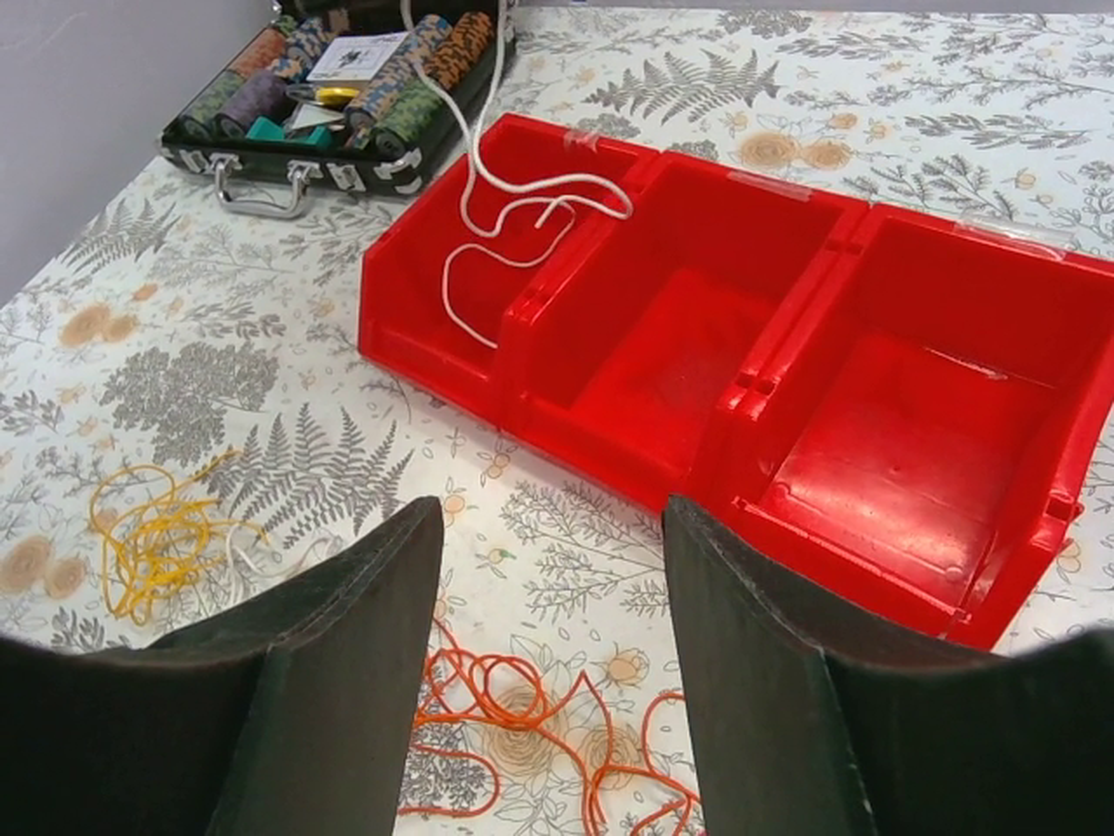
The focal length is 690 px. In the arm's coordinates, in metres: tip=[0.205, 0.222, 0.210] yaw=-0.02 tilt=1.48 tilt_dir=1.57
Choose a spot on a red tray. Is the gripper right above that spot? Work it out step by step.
Red tray: at (876, 384)
Where the gripper would land: (664, 708)
Error right in the image ≈ 0.127 m
Error up in the image ≈ 0.156 m
Image right, in the arm's axes = (cos(yaw), sin(yaw)) = (cos(-0.02), sin(-0.02)) = (1.000, -0.020)
Image up, in the arm's axes = (-sin(yaw), cos(yaw)) = (0.020, 1.000)
Move = error right · image right + error up · image up = 0.127 · (1.000, -0.020) + 0.156 · (0.020, 1.000) = (0.130, 0.153) m
Goal = tip + move = (0.205, 0.222) + (0.130, 0.153) = (0.335, 0.375) m
Length of the move = √(0.130² + 0.153²) = 0.201 m
Lined up (within 0.02 m)? 0.201 ≥ 0.02, so no
